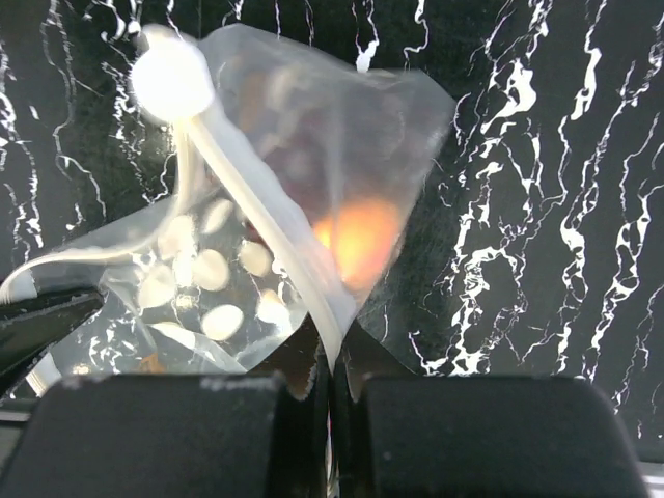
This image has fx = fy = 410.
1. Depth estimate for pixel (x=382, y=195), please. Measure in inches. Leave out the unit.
13.7
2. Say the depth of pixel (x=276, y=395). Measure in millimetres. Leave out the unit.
40
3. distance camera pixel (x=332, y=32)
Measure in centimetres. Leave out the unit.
30.3
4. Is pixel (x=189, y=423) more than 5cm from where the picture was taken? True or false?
false
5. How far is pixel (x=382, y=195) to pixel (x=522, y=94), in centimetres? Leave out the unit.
13.6
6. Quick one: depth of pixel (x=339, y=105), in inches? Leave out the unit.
12.7
